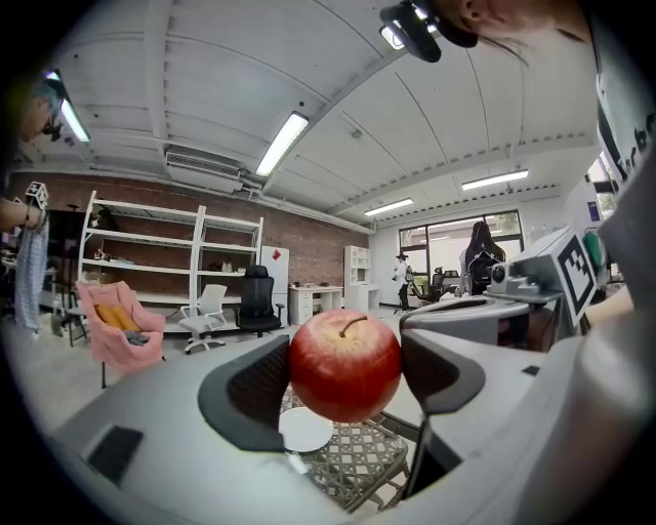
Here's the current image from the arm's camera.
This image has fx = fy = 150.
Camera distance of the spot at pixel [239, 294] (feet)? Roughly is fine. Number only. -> 7
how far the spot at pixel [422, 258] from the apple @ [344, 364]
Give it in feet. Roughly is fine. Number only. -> 13
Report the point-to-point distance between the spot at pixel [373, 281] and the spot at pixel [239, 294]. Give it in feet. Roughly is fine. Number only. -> 11
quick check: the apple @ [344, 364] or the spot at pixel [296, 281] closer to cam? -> apple @ [344, 364]
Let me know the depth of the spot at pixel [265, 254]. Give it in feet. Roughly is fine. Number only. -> 7
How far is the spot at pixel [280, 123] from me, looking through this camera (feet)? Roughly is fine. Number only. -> 4
